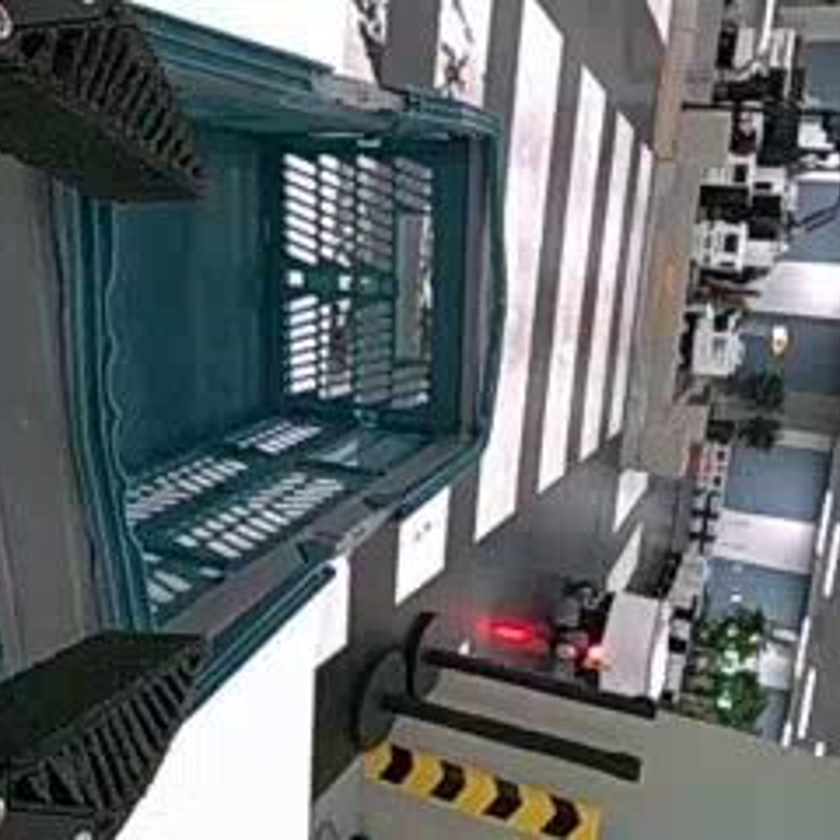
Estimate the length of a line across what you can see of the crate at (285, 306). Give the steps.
Actual size ~ 19.2 cm
Edges: (278, 54), (278, 600)
Size in pixels = 600 - 54 = 546 px
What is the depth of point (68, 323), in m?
0.18
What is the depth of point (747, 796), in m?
2.52
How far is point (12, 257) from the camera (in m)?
0.17
